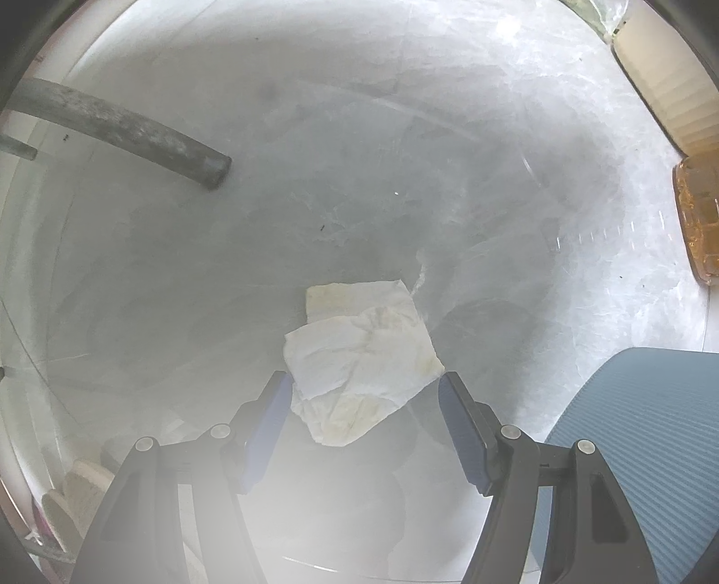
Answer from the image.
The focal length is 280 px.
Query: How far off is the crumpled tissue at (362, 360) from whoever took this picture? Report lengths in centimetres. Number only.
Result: 11.1
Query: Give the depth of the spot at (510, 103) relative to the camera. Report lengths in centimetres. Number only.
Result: 13.9
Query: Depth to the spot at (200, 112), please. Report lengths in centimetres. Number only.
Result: 12.2
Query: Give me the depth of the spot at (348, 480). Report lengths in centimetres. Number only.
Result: 13.0
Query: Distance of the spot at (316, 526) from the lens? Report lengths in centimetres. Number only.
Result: 13.0
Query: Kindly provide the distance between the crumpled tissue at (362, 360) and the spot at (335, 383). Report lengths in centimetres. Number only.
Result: 1.5
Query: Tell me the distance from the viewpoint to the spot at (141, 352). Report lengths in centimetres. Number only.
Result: 12.1
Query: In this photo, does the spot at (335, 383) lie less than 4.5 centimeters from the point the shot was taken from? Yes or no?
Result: no
